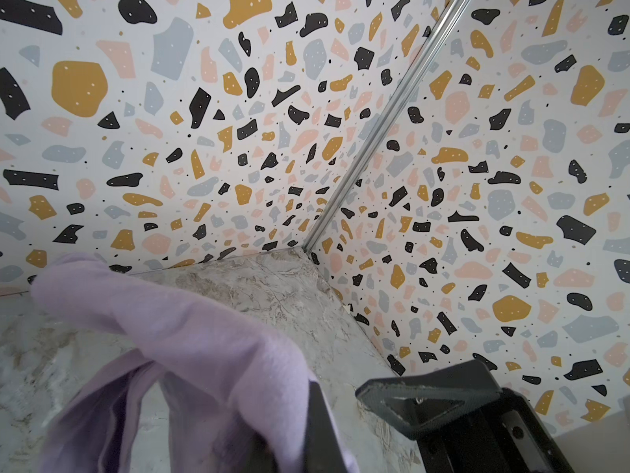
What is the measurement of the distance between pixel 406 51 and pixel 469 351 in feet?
2.20

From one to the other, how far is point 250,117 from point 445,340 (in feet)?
2.21

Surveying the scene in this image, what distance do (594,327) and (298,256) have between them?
2.206ft

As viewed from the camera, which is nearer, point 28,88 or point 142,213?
point 28,88

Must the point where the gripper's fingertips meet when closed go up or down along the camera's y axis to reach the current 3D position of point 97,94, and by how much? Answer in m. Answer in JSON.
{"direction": "up", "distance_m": 0.223}

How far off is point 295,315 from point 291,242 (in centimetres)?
26.5

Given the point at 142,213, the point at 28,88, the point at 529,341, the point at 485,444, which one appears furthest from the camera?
the point at 529,341

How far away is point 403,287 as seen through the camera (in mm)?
753

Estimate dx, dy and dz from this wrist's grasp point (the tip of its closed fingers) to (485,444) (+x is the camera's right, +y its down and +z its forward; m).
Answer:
(0.107, 0.059, 0.066)

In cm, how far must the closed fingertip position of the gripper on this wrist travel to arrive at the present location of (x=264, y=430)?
3.0

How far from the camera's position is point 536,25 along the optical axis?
21.82 inches

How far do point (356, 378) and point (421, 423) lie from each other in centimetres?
50.6

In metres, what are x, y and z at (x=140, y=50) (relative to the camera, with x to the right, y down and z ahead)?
(-0.219, -0.216, 0.327)

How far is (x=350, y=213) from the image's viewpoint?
83.7 cm

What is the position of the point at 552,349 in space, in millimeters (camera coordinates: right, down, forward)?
(488, 218, 572)

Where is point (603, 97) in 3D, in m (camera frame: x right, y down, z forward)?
(0.505, -0.229, 0.516)

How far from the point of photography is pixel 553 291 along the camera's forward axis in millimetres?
568

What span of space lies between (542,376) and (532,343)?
6.5 cm

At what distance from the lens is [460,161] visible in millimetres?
649

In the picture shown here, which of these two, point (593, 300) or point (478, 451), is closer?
point (478, 451)

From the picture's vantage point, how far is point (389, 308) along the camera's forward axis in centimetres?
78.0

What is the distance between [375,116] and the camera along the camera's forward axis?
0.71 m

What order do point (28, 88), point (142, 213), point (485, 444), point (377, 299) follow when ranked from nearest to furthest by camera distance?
point (485, 444) → point (28, 88) → point (142, 213) → point (377, 299)

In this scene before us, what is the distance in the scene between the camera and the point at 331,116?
24.09 inches

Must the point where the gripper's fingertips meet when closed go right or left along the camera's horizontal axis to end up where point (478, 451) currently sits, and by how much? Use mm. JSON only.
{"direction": "right", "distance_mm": 104}

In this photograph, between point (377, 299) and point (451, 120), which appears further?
point (377, 299)

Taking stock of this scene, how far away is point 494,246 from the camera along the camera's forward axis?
2.044 feet
